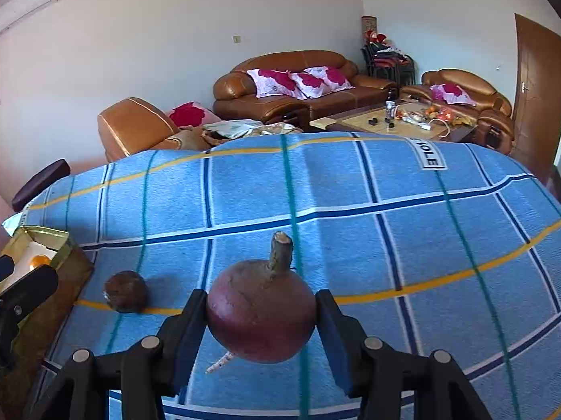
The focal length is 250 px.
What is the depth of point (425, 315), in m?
0.140
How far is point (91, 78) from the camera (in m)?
1.506
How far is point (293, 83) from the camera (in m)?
2.011
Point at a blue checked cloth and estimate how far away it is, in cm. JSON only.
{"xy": [397, 244], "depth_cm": 18.1}
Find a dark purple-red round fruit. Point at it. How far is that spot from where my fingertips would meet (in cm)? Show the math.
Where the fingertips would meet: at (262, 299), depth ~ 12.9 cm
Dark purple-red round fruit: at (261, 324), depth ~ 9.0 cm
Forward = object depth - fingertip depth = 9.0 - 12.9 = -3.9 cm
Right of the fingertips ~ 0.0 cm
Down from the fingertips ~ -0.1 cm
Distance = sqrt(forward**2 + right**2 + down**2) = sqrt((-3.9)**2 + 0.0**2 + (-0.1)**2) = 3.9 cm
